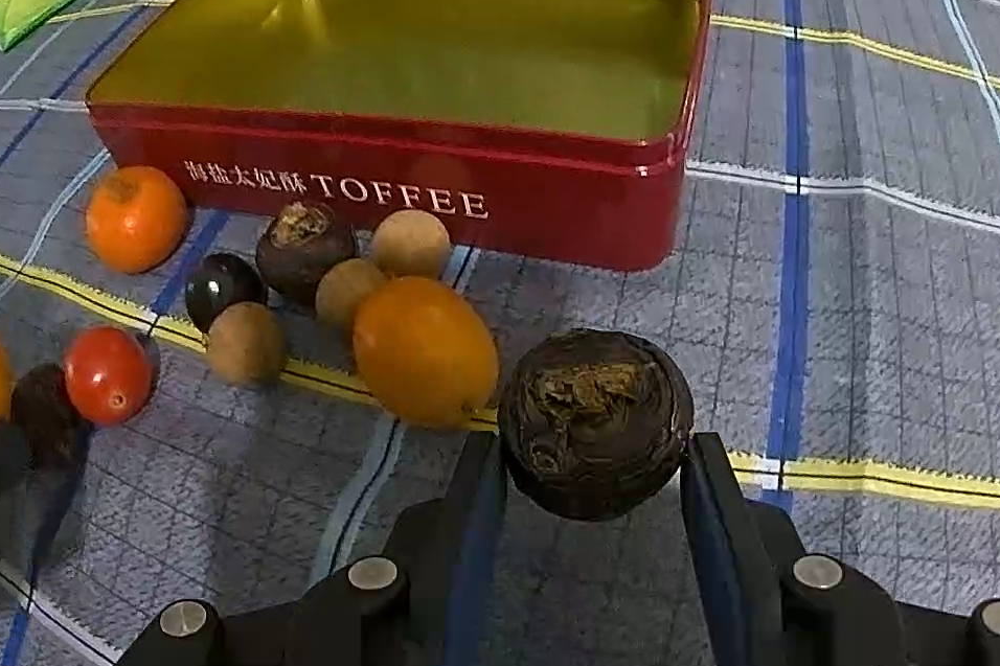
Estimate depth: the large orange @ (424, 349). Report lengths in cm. ~15.1 centimetres
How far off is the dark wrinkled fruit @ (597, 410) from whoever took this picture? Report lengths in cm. ~11.1 centimetres
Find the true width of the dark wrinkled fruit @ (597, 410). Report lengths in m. ~0.035 metres
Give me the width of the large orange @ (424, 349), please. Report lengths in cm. ~3.3 centimetres
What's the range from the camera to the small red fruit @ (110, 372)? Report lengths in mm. ~154 millimetres
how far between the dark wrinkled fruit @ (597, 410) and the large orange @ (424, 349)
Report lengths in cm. ~5.7 centimetres
